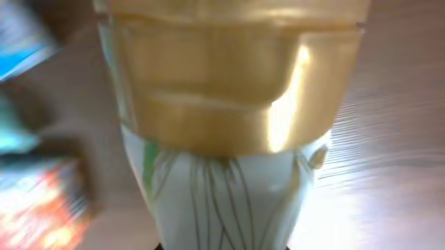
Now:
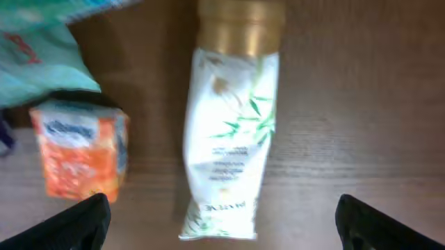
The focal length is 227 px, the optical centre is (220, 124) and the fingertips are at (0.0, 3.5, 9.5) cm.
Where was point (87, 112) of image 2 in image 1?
[32, 166]
